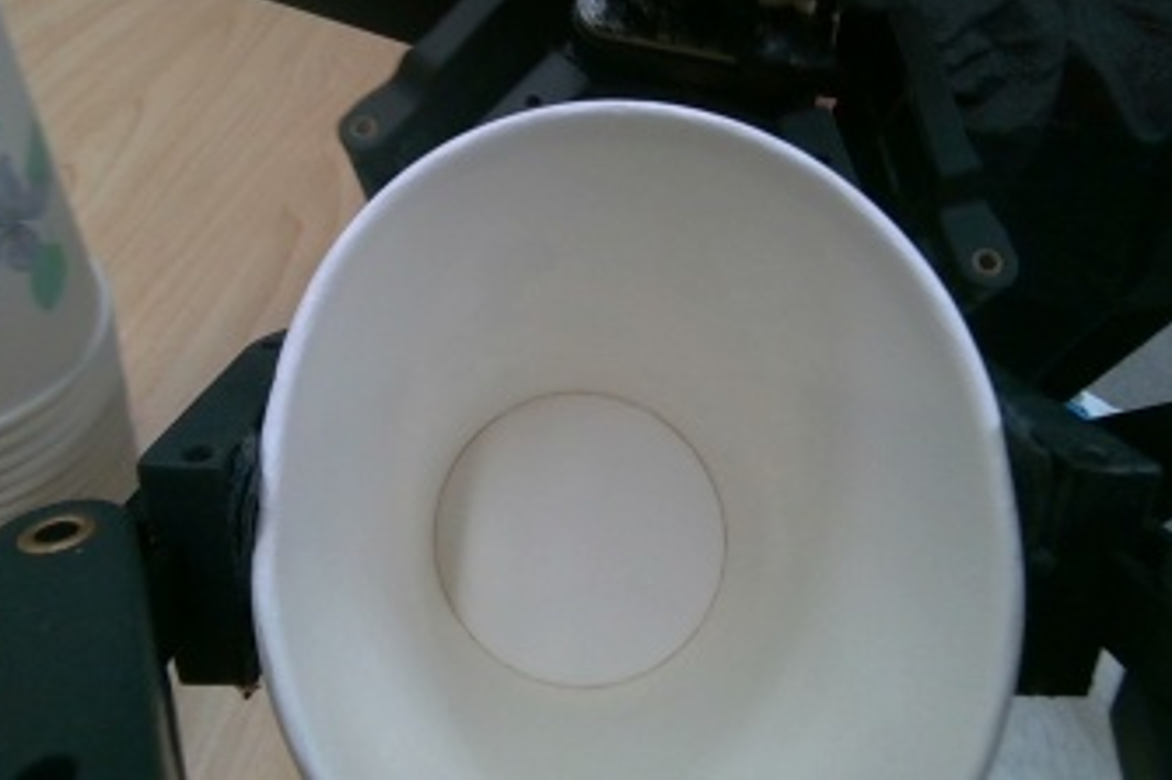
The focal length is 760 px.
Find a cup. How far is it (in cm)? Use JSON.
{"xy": [620, 466], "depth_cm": 13.1}
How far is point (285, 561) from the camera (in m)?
0.075
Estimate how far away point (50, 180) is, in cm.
14.5
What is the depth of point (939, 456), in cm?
8.0
